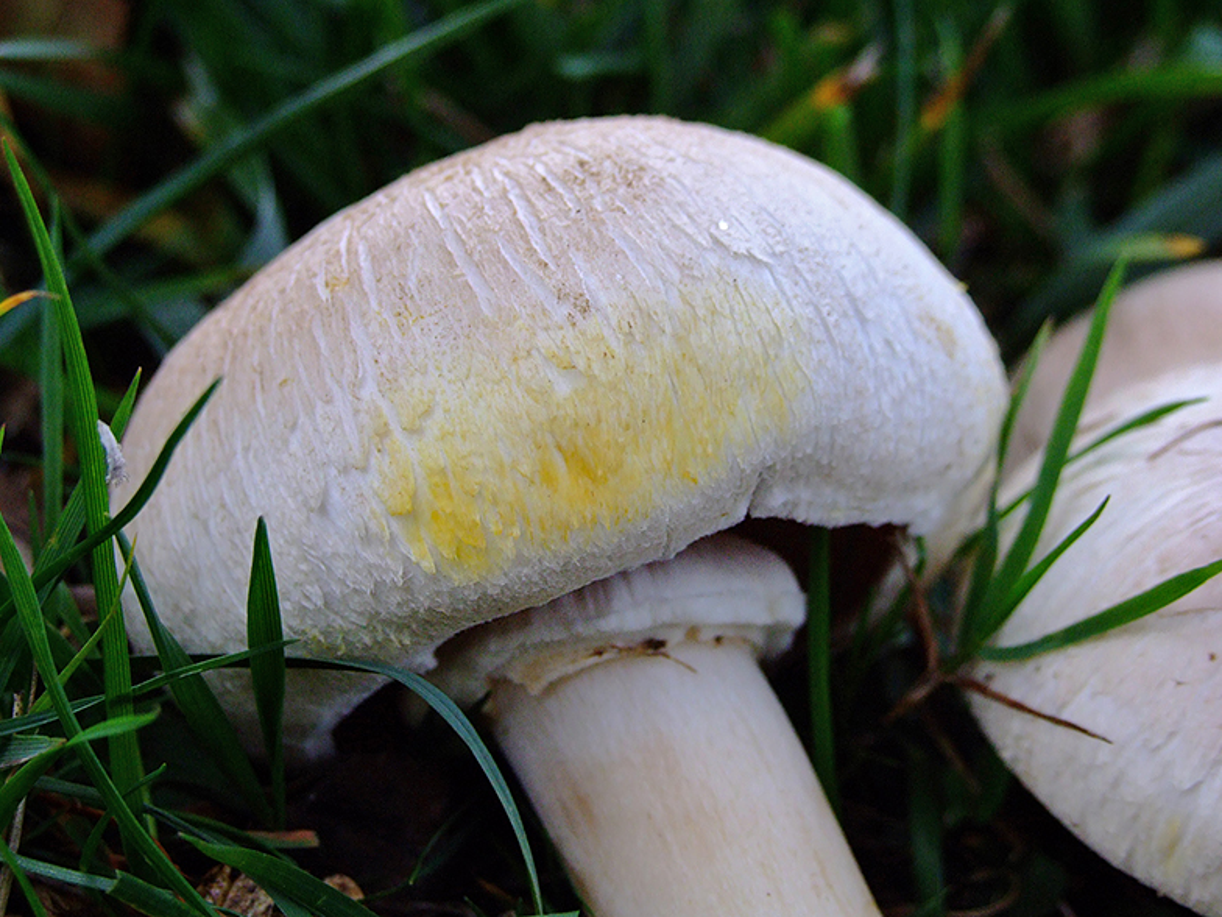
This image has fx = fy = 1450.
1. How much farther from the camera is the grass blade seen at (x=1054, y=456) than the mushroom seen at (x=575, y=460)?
Approximately 0.031 metres.
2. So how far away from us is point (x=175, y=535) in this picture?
Approximately 0.140 metres.
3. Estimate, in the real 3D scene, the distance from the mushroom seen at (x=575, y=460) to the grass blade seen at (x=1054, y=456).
Approximately 0.060 metres.
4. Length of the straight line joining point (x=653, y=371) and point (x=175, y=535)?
Approximately 0.049 metres.
